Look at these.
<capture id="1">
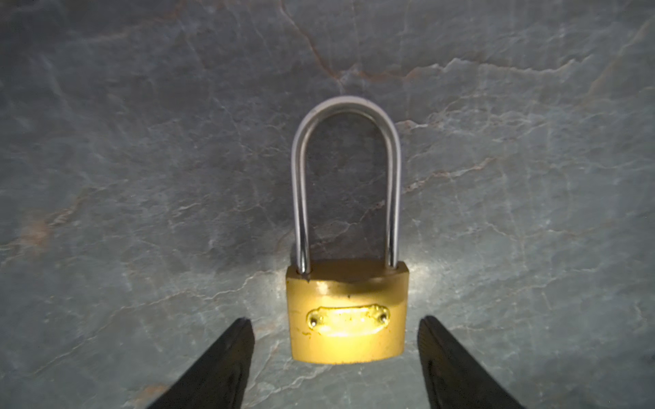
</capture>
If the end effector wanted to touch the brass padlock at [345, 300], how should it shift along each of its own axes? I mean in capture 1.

Right by 0.3 inches, up by 0.1 inches, forward by 0.5 inches.

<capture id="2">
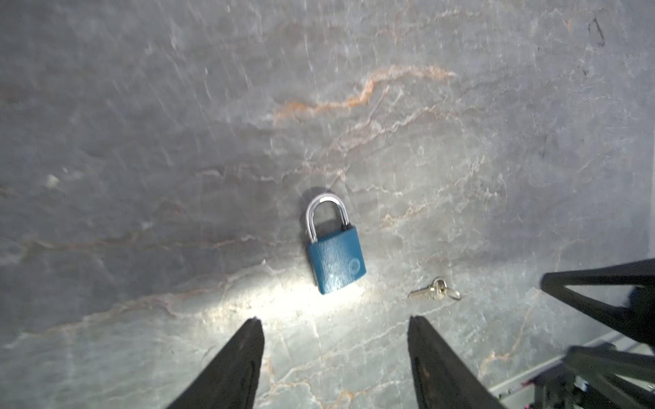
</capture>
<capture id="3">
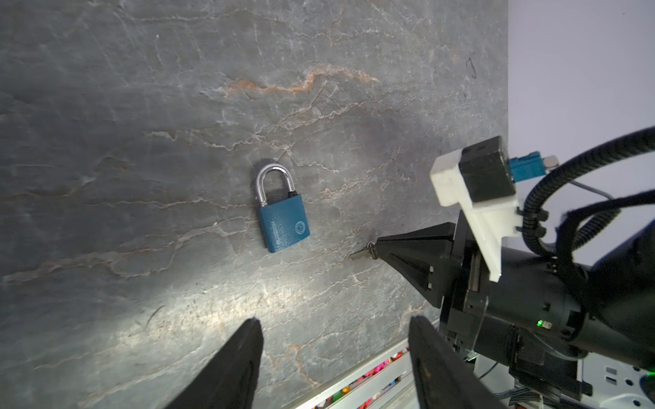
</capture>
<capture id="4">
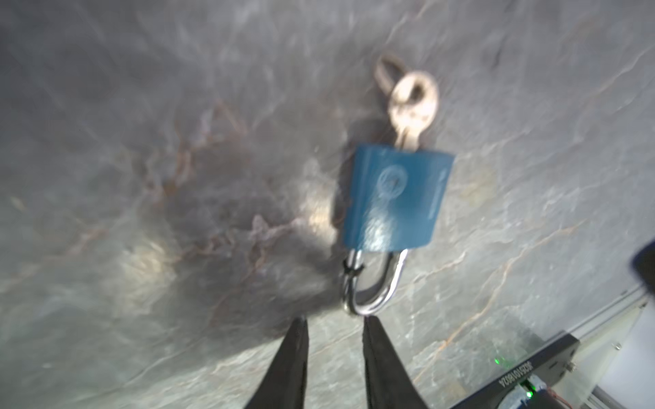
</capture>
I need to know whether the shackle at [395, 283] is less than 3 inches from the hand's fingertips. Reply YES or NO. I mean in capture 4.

YES.

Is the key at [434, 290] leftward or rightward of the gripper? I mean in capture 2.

Right.

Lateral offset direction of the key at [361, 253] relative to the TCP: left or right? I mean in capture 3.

Right.

